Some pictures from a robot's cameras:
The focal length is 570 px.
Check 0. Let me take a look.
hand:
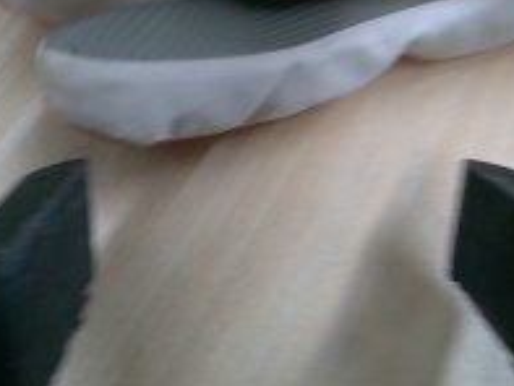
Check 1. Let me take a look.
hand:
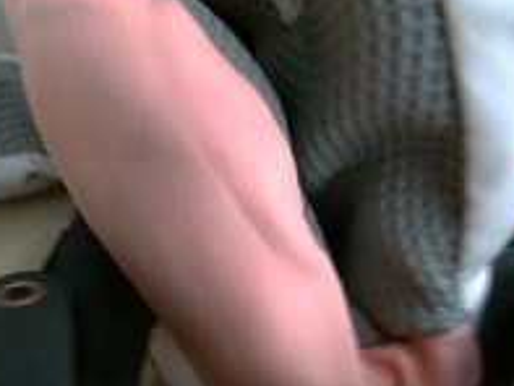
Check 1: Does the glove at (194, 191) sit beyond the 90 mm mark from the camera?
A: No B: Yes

A

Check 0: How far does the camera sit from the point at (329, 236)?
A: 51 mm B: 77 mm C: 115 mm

C

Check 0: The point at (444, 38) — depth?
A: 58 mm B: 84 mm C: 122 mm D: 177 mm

C

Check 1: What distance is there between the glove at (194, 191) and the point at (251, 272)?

10 mm

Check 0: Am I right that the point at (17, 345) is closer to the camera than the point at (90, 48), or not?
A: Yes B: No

A

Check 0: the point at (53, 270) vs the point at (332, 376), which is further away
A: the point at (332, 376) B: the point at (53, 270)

A

